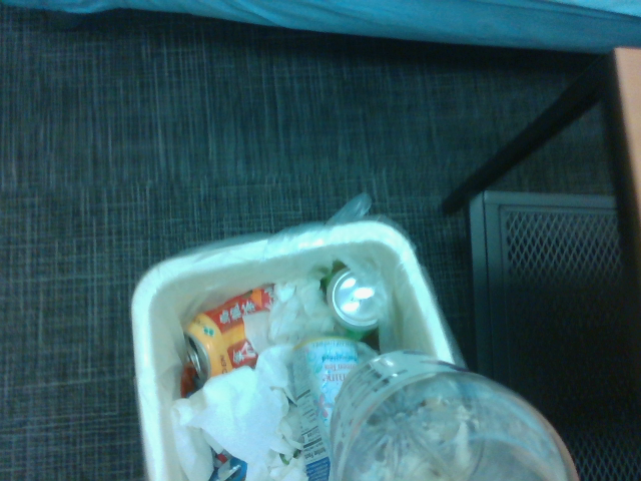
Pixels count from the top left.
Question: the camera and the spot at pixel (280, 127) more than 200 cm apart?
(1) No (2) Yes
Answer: 1

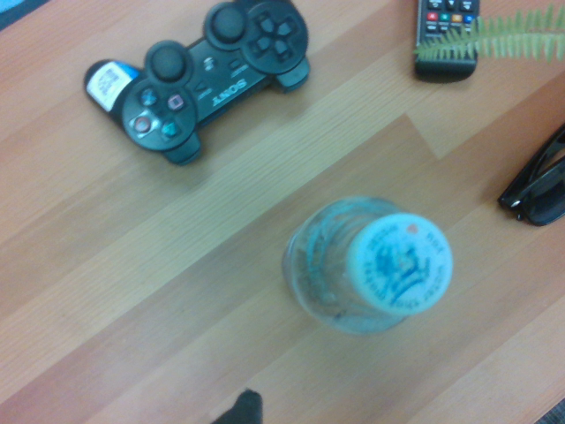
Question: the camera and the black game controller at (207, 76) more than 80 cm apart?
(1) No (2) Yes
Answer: 1

